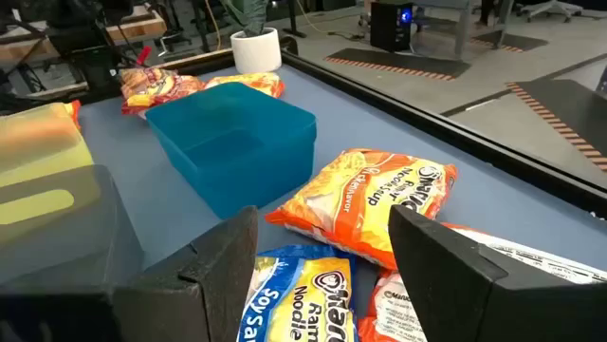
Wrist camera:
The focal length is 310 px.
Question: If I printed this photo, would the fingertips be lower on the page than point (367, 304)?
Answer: No.

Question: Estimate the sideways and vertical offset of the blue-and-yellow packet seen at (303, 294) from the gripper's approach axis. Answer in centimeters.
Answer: You'd move 1 centimeter to the left and 9 centimeters down.

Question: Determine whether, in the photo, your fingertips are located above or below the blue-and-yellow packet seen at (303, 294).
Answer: In the photo, the fingertips are above the blue-and-yellow packet seen at (303, 294).

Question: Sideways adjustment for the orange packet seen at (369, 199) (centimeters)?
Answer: 4 centimeters to the right, more or less.

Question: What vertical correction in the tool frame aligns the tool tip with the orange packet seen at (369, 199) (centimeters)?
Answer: The up/down offset of the orange packet seen at (369, 199) from the tool axis, in the gripper's own frame, is 5 centimeters down.

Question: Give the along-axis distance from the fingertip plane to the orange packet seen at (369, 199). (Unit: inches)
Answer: 5 inches along the approach axis.

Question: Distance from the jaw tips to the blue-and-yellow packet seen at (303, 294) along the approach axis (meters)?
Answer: 0.06 meters in the pointing direction.

